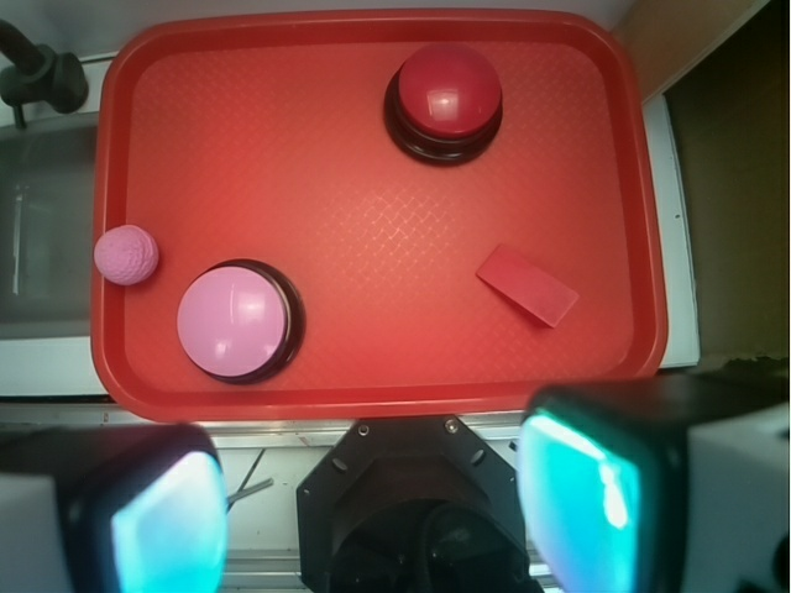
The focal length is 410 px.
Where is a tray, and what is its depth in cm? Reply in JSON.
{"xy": [245, 145], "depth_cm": 34.8}
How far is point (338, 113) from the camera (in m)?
0.35
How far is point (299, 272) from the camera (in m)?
0.34
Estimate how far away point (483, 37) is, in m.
0.35
